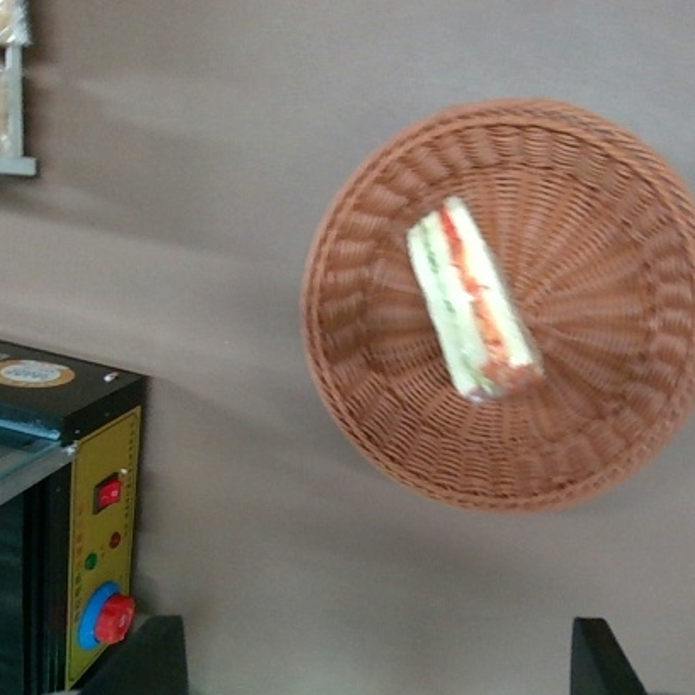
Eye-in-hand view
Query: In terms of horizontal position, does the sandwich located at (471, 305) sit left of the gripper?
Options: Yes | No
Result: No
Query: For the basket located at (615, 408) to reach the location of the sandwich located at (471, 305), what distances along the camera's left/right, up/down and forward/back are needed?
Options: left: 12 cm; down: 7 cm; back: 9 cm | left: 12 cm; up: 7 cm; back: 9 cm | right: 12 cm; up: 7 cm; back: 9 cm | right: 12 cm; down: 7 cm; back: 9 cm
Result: left: 12 cm; up: 7 cm; back: 9 cm
